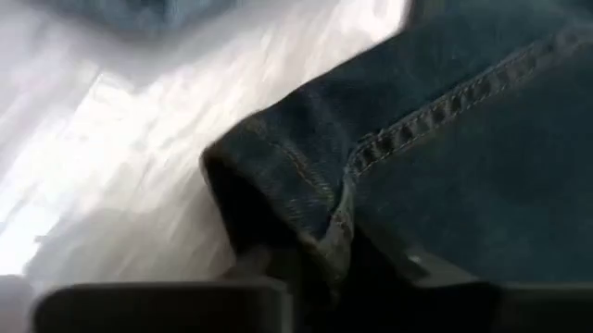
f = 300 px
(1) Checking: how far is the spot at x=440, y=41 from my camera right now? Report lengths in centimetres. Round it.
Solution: 15cm
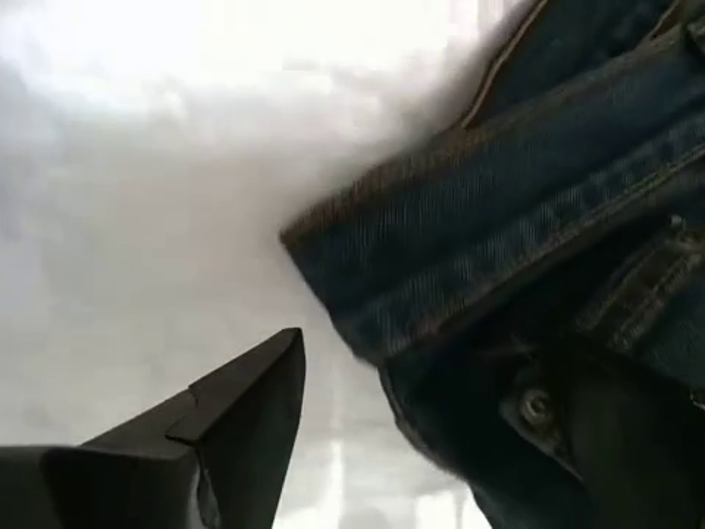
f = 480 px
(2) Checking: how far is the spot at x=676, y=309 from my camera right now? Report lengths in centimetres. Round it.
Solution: 11cm
